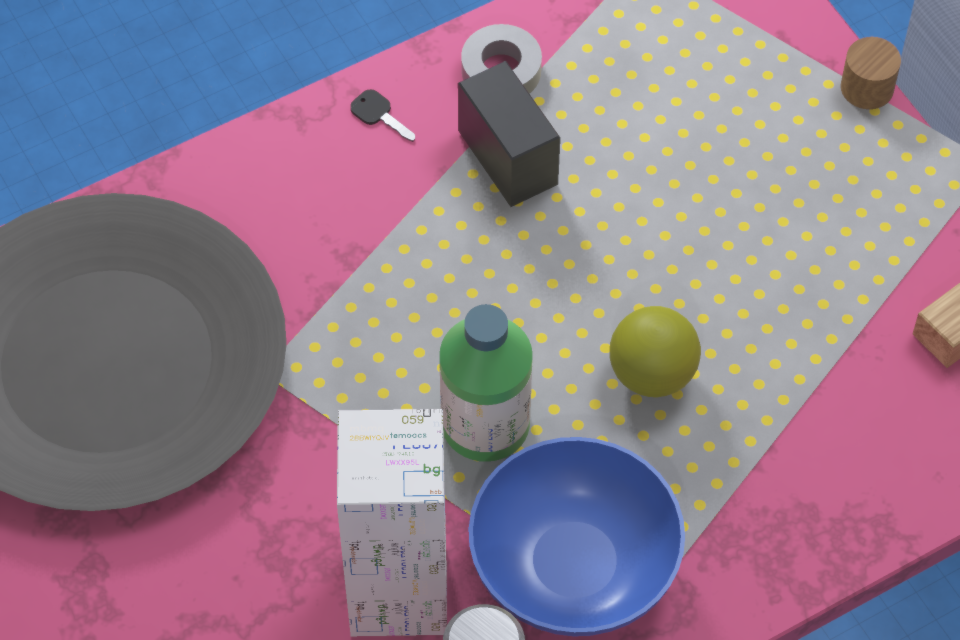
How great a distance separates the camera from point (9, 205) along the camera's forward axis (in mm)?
3071

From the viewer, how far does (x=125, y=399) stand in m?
1.883

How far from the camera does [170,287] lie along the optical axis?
76.09 inches

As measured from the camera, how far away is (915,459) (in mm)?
1863

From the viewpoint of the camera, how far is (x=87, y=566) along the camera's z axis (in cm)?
181.9

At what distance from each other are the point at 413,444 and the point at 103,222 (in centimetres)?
42.4

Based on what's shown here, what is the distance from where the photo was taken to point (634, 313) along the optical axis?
186.0cm

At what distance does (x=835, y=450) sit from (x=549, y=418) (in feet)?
0.687

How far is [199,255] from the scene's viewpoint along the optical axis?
193.6 centimetres

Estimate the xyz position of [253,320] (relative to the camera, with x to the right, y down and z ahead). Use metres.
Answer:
(-0.168, 0.000, 1.904)

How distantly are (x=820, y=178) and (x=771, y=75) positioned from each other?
0.104 m

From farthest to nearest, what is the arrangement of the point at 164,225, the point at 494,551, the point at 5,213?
the point at 5,213 > the point at 164,225 > the point at 494,551

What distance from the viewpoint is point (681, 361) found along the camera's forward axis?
6.042 feet

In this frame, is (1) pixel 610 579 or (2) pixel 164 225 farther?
(2) pixel 164 225

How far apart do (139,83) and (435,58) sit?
118.4cm

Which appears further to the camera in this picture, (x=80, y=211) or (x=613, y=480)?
(x=80, y=211)

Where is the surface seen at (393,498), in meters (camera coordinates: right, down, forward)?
(-0.055, 0.113, 1.616)
